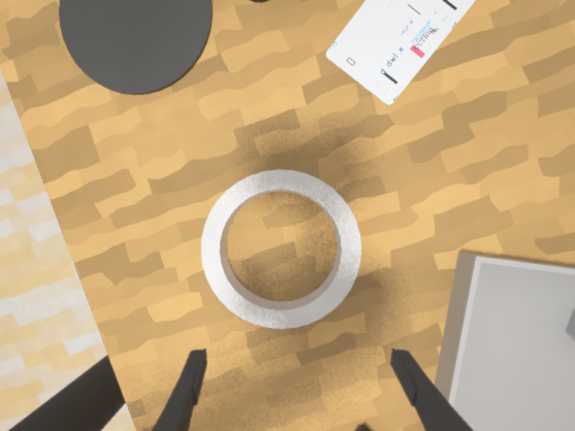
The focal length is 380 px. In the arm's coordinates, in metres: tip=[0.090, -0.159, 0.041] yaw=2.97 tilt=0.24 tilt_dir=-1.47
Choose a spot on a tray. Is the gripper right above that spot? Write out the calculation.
Tray: at (516, 371)
Spot straight below the gripper: (295, 281)
Error right in the picture ≈ 0.144 m
Error up in the picture ≈ -0.059 m
Picture right, in the arm's axes = (cos(yaw), sin(yaw)) = (cos(2.97), sin(2.97)) = (-0.985, 0.171)
Picture up, in the arm's axes = (-sin(yaw), cos(yaw)) = (-0.171, -0.985)
Move = error right · picture right + error up · picture up = 0.144 · (-0.985, 0.171) + (-0.059) · (-0.171, -0.985) = (-0.132, 0.083) m
Goal = tip + move = (0.090, -0.159) + (-0.132, 0.083) = (-0.042, -0.076) m
Length of the move = √((-0.132)² + 0.083²) = 0.156 m
Lined up (within 0.02 m)? 0.156 ≥ 0.02, so no
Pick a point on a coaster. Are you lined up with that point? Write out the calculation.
Coaster: at (135, 40)
Spot straight below the gripper: (295, 281)
Error right in the picture ≈ -0.105 m
Error up in the picture ≈ 0.162 m
Picture right, in the arm's axes = (cos(yaw), sin(yaw)) = (cos(2.97), sin(2.97)) = (-0.985, 0.171)
Picture up, in the arm's axes = (-sin(yaw), cos(yaw)) = (-0.171, -0.985)
Move = error right · picture right + error up · picture up = -0.105 · (-0.985, 0.171) + 0.162 · (-0.171, -0.985) = (0.076, -0.178) m
Goal = tip + move = (0.090, -0.159) + (0.076, -0.178) = (0.166, -0.337) m
Length of the move = √(0.076² + (-0.178)²) = 0.194 m
Lined up (within 0.02 m)? 0.194 ≥ 0.02, so no
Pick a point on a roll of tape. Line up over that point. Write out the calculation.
Roll of tape: at (258, 304)
Spot straight below the gripper: (295, 281)
Error right in the picture ≈ -0.024 m
Error up in the picture ≈ -0.011 m
Picture right, in the arm's axes = (cos(yaw), sin(yaw)) = (cos(2.97), sin(2.97)) = (-0.985, 0.171)
Picture up, in the arm's axes = (-sin(yaw), cos(yaw)) = (-0.171, -0.985)
Move = error right · picture right + error up · picture up = -0.024 · (-0.985, 0.171) + (-0.011) · (-0.171, -0.985) = (0.026, 0.007) m
Goal = tip + move = (0.090, -0.159) + (0.026, 0.007) = (0.116, -0.152) m
Length of the move = √(0.026² + 0.007²) = 0.027 m
Lined up before moving (within 0.02 m)? 0.027 ≥ 0.02, so no
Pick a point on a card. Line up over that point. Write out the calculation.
Card: at (393, 41)
Spot straight below the gripper: (295, 281)
Error right in the picture ≈ 0.063 m
Error up in the picture ≈ 0.154 m
Picture right, in the arm's axes = (cos(yaw), sin(yaw)) = (cos(2.97), sin(2.97)) = (-0.985, 0.171)
Picture up, in the arm's axes = (-sin(yaw), cos(yaw)) = (-0.171, -0.985)
Move = error right · picture right + error up · picture up = 0.063 · (-0.985, 0.171) + 0.154 · (-0.171, -0.985) = (-0.088, -0.141) m
Goal = tip + move = (0.090, -0.159) + (-0.088, -0.141) = (0.002, -0.300) m
Length of the move = √((-0.088)² + (-0.141)²) = 0.166 m
Lined up before moving (within 0.02 m)? 0.166 ≥ 0.02, so no
